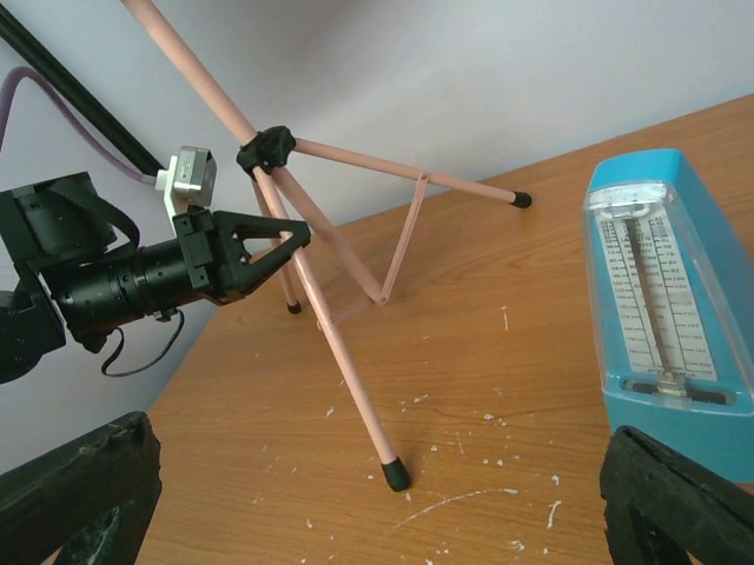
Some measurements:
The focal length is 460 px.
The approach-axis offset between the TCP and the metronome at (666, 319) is 129 mm.
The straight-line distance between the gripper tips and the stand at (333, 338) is 301 mm.
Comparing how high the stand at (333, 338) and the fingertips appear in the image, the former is higher.
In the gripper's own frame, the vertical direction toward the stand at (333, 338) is down.
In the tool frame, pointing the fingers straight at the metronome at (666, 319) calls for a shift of 144 mm right and 53 mm down.
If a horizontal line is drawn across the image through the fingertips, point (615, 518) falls below it.
